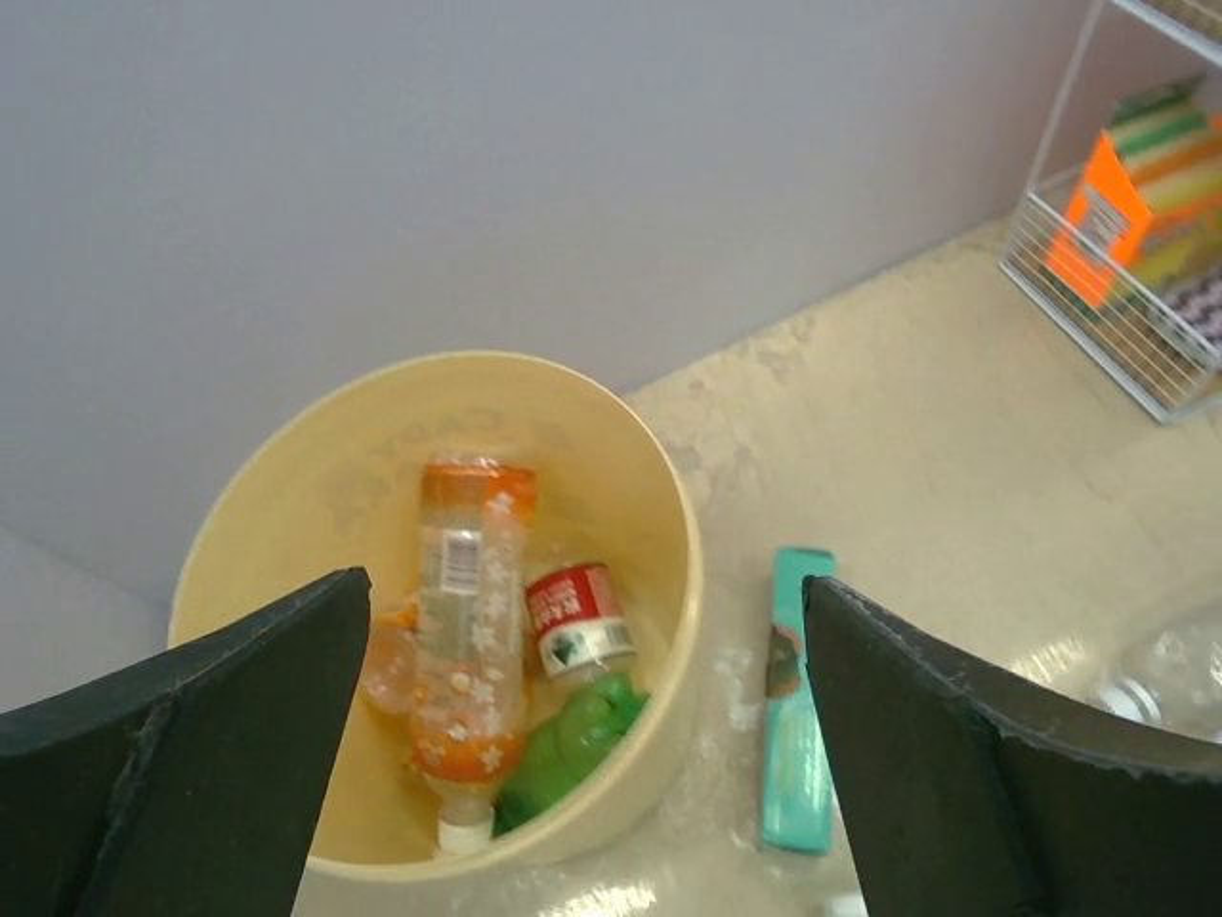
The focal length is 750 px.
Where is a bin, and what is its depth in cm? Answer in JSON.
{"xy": [319, 501], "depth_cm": 40.6}
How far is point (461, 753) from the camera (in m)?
0.39
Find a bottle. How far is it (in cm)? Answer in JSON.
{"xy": [478, 501], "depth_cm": 40.0}
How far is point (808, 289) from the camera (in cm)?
65.9
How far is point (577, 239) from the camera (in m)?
0.51
